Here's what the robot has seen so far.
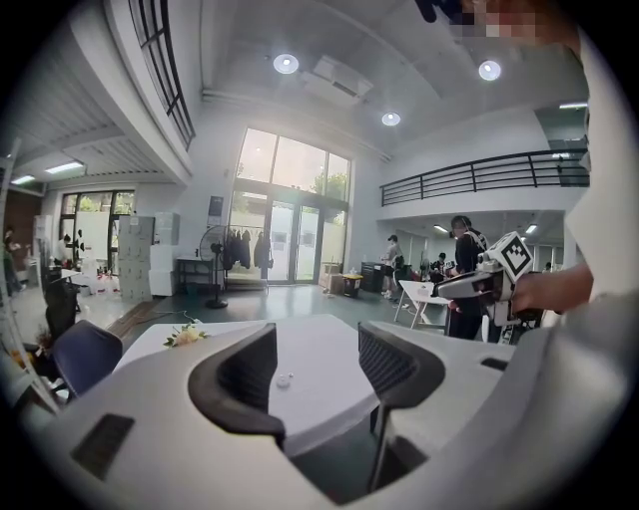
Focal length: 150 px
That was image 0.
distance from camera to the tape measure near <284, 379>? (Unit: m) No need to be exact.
0.5m.

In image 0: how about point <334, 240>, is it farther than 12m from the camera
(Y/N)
N.

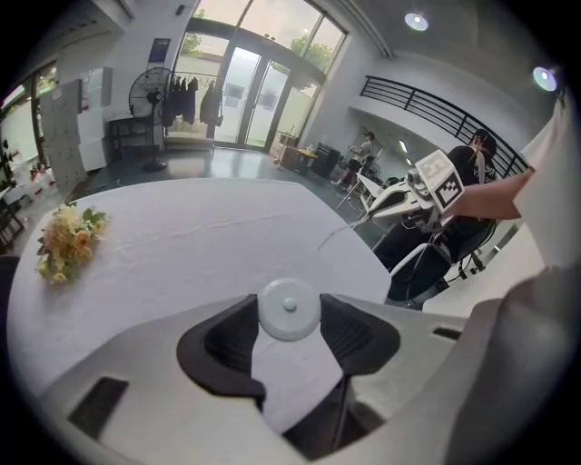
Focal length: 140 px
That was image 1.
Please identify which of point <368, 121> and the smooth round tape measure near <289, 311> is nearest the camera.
The smooth round tape measure near <289, 311>.

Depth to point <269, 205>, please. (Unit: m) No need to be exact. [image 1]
0.5m.

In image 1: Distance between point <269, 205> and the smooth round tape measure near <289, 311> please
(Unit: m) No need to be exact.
0.4m.

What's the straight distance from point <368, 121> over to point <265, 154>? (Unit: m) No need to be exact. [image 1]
4.5m.

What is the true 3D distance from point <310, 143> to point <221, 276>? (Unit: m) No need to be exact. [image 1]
4.8m.

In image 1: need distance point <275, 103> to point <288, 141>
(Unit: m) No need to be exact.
1.2m.

